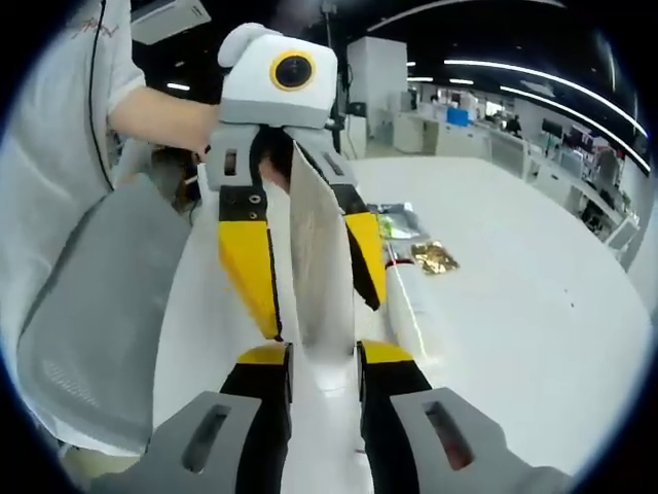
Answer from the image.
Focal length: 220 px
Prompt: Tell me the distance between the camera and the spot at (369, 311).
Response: About 233 mm

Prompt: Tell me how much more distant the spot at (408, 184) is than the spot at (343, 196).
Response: About 388 mm

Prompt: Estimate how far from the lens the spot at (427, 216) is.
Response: About 385 mm

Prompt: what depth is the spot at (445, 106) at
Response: About 2218 mm

